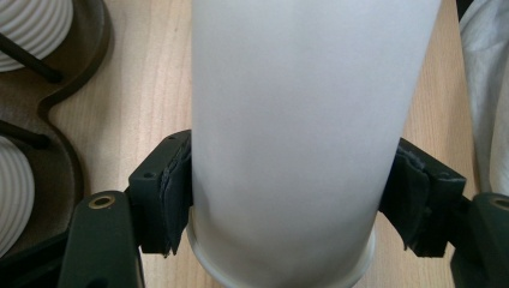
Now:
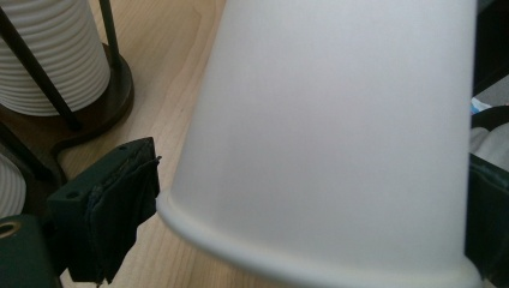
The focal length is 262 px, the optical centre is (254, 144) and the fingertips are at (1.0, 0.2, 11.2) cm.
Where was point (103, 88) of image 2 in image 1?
[69, 19]
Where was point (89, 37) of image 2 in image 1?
out of view
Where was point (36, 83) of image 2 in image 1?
out of view
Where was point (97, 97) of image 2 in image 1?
[66, 34]
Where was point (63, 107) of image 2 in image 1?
[25, 57]
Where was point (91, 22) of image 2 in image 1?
out of view
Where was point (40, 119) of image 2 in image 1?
[8, 76]
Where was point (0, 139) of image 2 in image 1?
out of view
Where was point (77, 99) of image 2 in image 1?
[40, 42]
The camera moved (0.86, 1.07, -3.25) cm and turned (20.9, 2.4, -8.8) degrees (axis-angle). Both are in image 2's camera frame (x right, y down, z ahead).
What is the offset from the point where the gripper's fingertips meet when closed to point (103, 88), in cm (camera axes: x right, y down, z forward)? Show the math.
Match in image 1: (69, 19)
Lens distortion: small
Corrected for the turn = (69, 19) rotated by (-20.9, -2.4, 8.8) degrees = (87, 96)
Parallax in x = 87 - 103 = -16 px
Pixels from centre = 87 - 254 = -167 px
Depth = (focal length * move right - pixels from centre * move ahead) / parallax = (262 * 0.86 - (-167) * (-3.25)) / (-16) = (225.32 - 542.75) / (-16) = -317.43 / (-16) = 19.8 cm
Right of the camera = (x - centre x) * depth / focal length = (103 - 254) * 19.8 / 262 = -11.4 cm
Down from the camera = (y - centre y) * depth / focal length = (88 - 144) * 19.8 / 262 = -4.2 cm
From the fingertips = (right, down, depth) - fingertips = (-11.4, -4.2, 19.8) - (1.0, 0.2, 11.2) = (-12.4, -4.4, 8.6) cm
Between the fingers? no
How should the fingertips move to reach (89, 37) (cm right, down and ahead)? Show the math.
Match in image 1: out of view, so can't triangulate
Depth by eye ~ 16.6 cm
Right of the camera = (x - centre x) * depth / focal length = (89 - 254) * 16.6 / 262 = -10.5 cm
Down from the camera = (y - centre y) * depth / focal length = (37 - 144) * 16.6 / 262 = -6.8 cm
From the fingertips = (right, down, depth) - fingertips = (-10.5, -6.8, 16.6) - (1.0, 0.2, 11.2) = (-11.5, -7.0, 5.4) cm
Between the fingers? no
